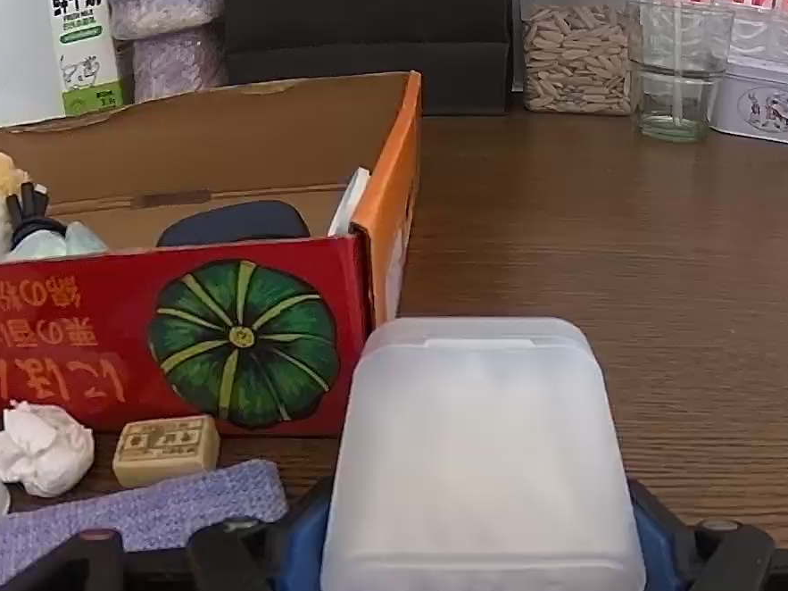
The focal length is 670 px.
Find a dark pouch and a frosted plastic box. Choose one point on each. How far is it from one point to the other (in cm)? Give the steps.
Dark pouch: at (236, 224), depth ≈ 29.1 cm
Frosted plastic box: at (478, 486), depth ≈ 11.0 cm
Difference across the image ≈ 13.7 cm
Depth difference = 29.1 − 11.0 = 18.1 cm
Total distance = √(difference across the image² + depth difference²) = √(13.7² + 18.1²) = 22.7 cm
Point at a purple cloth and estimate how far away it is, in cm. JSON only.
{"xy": [142, 517], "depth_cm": 15.6}
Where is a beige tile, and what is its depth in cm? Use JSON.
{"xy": [166, 450], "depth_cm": 18.4}
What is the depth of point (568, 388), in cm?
12.9
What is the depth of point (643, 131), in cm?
50.2
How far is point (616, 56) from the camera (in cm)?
51.8
